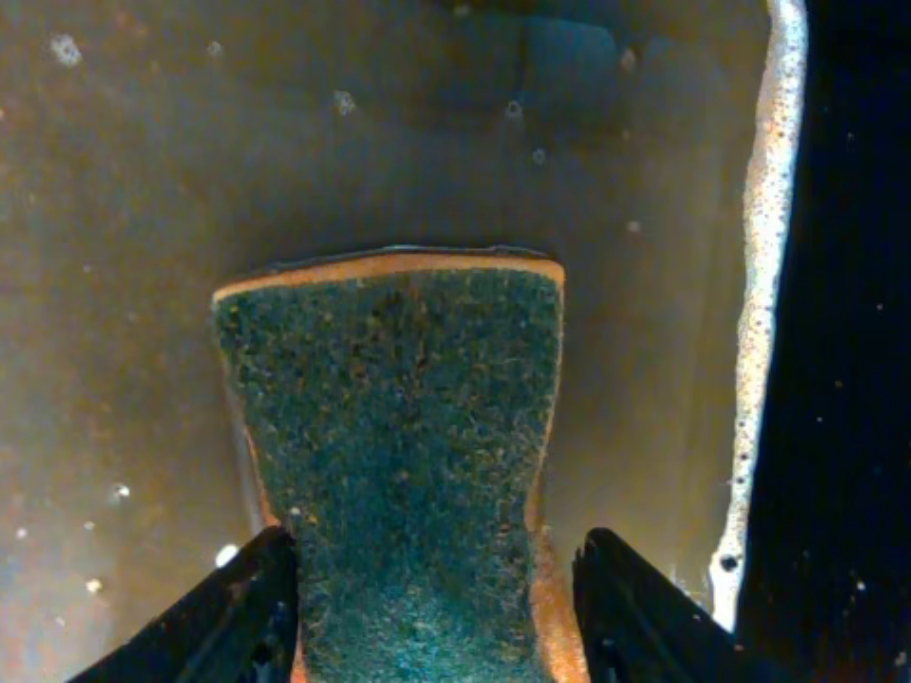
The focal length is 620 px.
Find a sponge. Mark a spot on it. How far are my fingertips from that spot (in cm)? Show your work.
Where the fingertips would meet: at (431, 561), depth: about 9.5 cm
Sponge: at (391, 348), depth: about 8.7 cm
Ahead = object depth - fingertip depth = 8.7 - 9.5 = -0.8 cm
Right of the fingertips: about -0.5 cm
Down from the fingertips: about -3.3 cm
Total distance = sqrt(ahead^2 + right^2 + down^2) = sqrt((-0.8)^2 + (-0.5)^2 + (-3.3)^2) = 3.4 cm
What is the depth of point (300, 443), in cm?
8.7
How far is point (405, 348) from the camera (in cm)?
8.7
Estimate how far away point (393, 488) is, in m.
0.088
